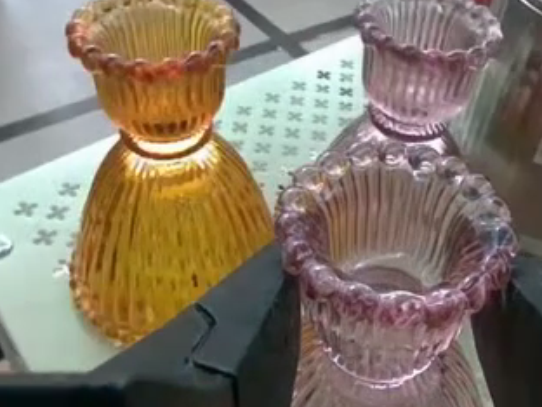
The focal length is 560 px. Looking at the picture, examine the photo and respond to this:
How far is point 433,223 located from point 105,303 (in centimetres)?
10.2

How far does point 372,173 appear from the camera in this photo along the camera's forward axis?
100 millimetres

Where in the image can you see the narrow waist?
[330,360]

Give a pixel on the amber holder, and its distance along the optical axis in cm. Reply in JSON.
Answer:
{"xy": [152, 186], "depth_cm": 14.8}

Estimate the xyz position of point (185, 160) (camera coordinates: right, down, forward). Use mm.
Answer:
(-22, -11, 148)

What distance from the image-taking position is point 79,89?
1.863m

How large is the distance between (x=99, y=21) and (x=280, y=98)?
0.132 metres

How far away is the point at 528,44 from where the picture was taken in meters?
0.151

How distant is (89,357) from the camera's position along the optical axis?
0.551 feet

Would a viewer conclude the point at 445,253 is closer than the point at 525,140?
Yes

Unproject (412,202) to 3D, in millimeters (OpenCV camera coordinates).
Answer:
(26, 0, 101)

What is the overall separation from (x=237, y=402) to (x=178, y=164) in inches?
3.69

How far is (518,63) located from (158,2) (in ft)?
0.334

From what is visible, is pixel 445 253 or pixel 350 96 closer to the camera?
pixel 445 253

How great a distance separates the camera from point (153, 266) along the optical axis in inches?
6.11

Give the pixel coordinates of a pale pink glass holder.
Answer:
(393, 247)

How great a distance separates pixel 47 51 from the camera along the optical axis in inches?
78.99

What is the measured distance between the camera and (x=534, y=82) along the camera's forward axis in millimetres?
154

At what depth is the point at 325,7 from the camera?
2.211 meters

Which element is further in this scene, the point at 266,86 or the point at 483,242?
the point at 266,86
